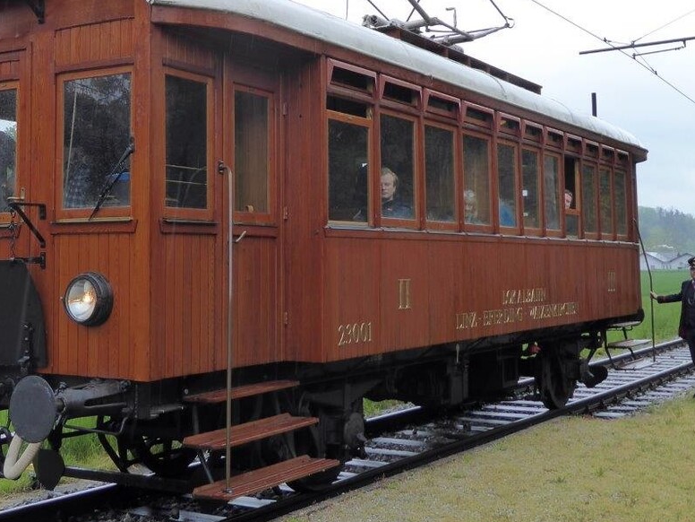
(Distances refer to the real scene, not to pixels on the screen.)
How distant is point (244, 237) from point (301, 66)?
1237 millimetres

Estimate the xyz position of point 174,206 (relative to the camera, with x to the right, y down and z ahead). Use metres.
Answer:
(-1.01, -0.32, 5.58)

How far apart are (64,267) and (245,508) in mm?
2314

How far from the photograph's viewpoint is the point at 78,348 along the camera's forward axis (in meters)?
5.56

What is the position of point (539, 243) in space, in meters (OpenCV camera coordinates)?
(1.95, -0.18, 9.87)

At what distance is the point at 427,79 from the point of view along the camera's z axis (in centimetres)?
767

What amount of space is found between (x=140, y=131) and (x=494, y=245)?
429 centimetres

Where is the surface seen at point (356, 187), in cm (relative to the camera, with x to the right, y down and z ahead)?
(6, -52, 680)

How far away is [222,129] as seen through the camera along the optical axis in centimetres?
593

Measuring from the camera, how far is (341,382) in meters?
7.07

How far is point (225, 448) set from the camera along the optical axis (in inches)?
230

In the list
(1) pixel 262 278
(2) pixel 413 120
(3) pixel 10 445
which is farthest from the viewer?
(2) pixel 413 120

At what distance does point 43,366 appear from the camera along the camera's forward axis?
5646 mm

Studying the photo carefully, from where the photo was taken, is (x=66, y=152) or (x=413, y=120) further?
(x=413, y=120)

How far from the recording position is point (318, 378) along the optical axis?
673 cm

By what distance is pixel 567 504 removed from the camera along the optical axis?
6.44m

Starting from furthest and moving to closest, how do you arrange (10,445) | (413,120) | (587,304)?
(587,304), (413,120), (10,445)

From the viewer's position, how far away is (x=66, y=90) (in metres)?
5.71

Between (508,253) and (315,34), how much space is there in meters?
3.61

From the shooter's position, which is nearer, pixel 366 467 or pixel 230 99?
pixel 230 99

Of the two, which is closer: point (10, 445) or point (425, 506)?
point (10, 445)

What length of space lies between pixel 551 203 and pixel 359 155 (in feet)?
13.0

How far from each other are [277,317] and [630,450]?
11.9 ft
